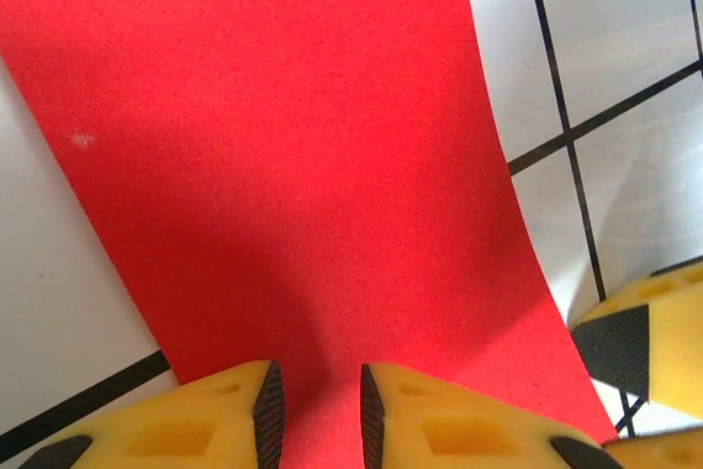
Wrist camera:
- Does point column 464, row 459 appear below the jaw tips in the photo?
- yes
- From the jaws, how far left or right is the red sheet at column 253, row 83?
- left by 13 millimetres
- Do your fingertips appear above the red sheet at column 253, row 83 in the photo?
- no
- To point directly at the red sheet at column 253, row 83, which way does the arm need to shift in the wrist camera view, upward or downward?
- up
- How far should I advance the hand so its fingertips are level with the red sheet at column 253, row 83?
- 25 millimetres
